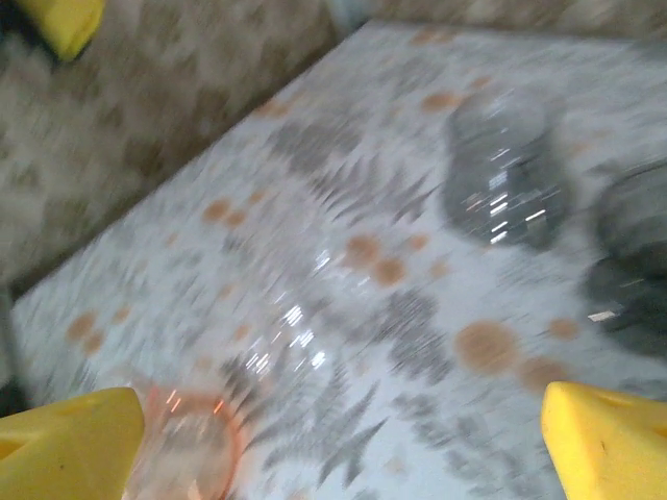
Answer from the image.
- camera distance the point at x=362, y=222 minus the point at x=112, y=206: -218 mm.
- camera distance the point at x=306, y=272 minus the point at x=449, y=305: 74 mm.
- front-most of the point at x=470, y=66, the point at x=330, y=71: The point at x=470, y=66.
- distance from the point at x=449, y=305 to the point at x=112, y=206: 550 mm.
